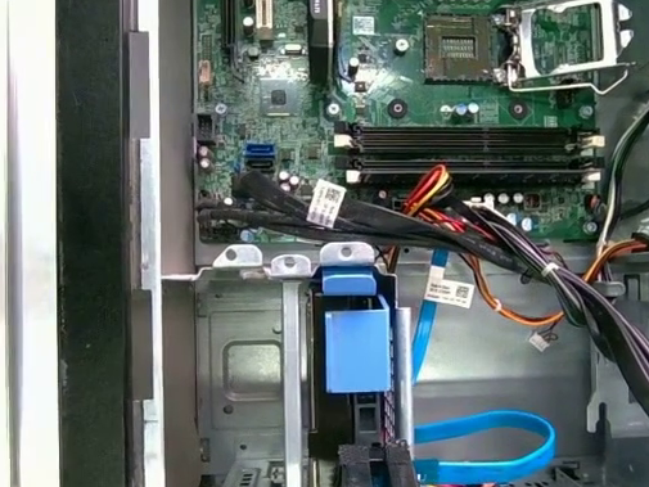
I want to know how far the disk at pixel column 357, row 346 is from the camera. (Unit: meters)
0.160 meters
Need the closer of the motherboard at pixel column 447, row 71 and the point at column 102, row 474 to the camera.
the point at column 102, row 474
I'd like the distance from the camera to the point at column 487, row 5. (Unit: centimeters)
31.5 centimeters
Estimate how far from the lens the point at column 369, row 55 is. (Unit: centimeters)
31.2 centimeters
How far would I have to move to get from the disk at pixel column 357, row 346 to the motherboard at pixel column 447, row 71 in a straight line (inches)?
8.4 inches
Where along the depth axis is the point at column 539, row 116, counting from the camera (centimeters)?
31.3 centimeters
